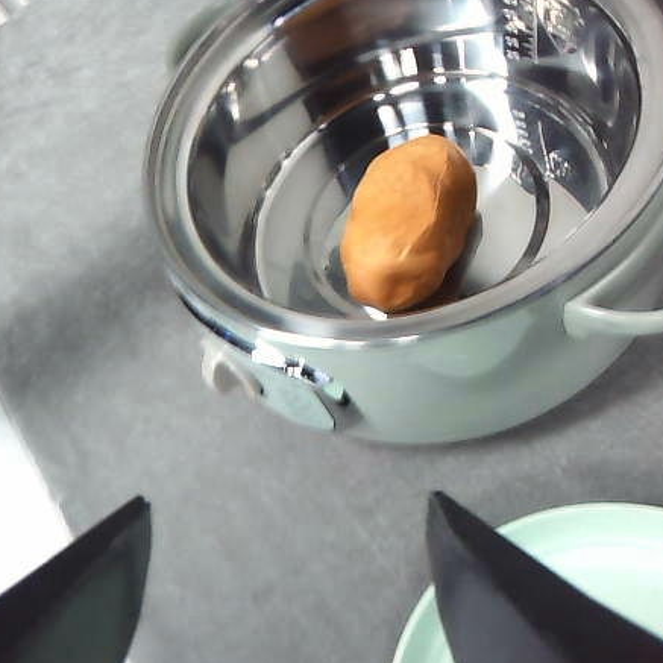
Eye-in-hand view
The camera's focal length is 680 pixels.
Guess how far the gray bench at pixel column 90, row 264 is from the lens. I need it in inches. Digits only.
20.1
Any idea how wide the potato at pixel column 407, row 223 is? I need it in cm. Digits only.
6.2
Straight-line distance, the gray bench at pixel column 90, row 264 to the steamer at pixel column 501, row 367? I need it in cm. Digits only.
33.8
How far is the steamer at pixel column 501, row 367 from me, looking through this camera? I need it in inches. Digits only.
10.9
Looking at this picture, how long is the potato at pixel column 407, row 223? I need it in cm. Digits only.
9.0
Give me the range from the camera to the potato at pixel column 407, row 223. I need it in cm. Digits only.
31.5
